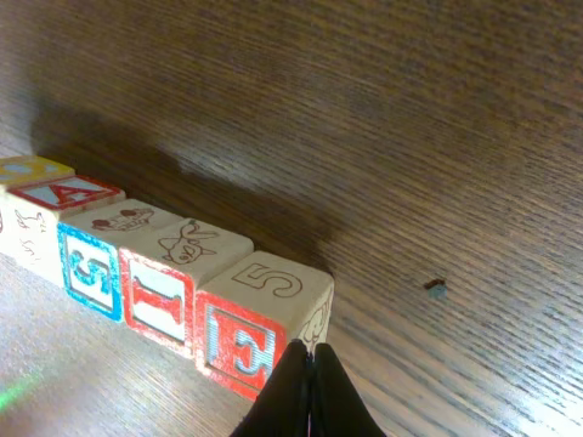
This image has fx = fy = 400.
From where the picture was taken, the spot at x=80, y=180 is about 0.161 m away.
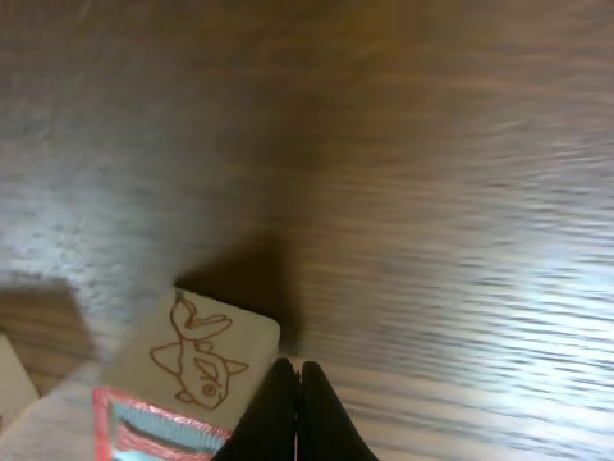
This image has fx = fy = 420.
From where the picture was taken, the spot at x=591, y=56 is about 0.066 m away.
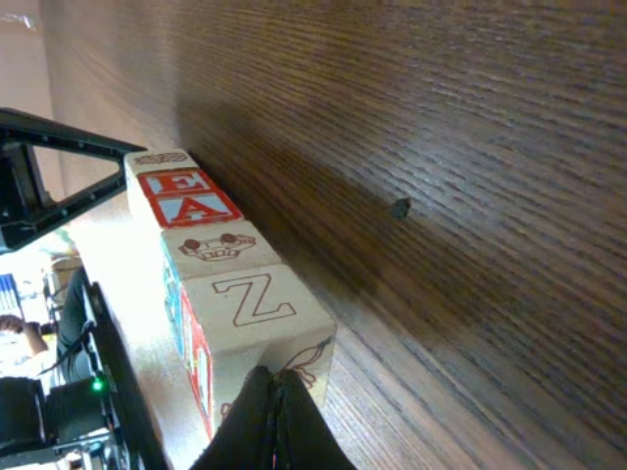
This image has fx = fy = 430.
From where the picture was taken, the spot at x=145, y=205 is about 0.154 m away.
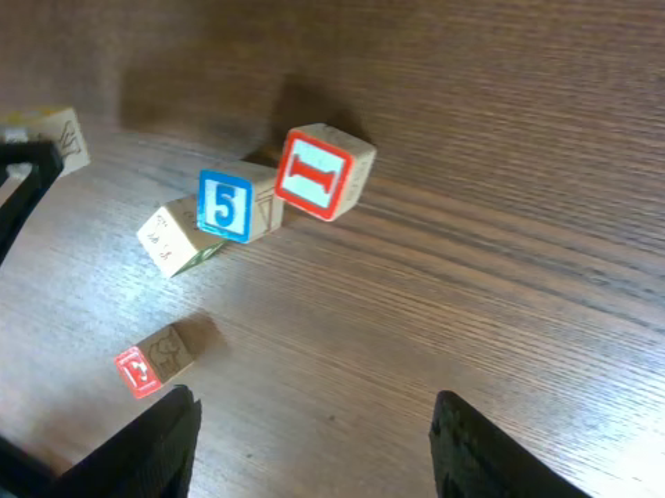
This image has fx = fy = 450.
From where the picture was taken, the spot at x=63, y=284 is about 0.322 m away.
